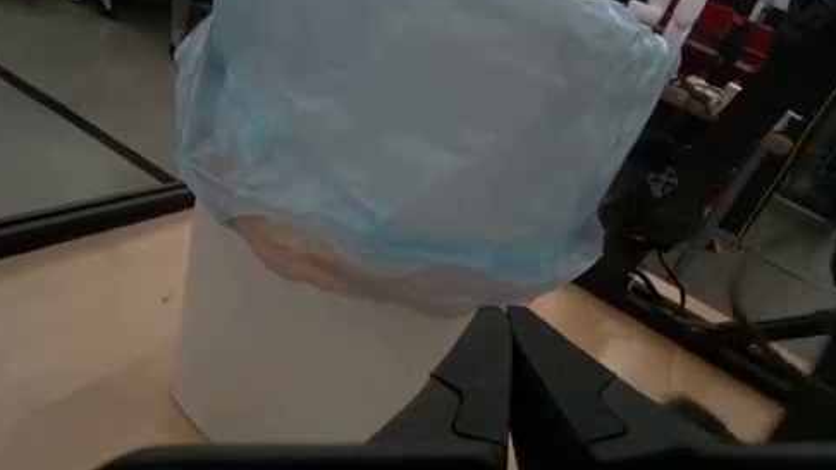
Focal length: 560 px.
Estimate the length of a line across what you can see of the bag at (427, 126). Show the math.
Physical span ≈ 18.3 cm
Edge pixels: (191, 36), (603, 193)
Span in the image = √((603 - 191)² + (193 - 36)²) = 441 px
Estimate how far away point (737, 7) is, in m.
3.667
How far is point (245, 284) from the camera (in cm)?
25.7
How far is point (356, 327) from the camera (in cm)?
23.5
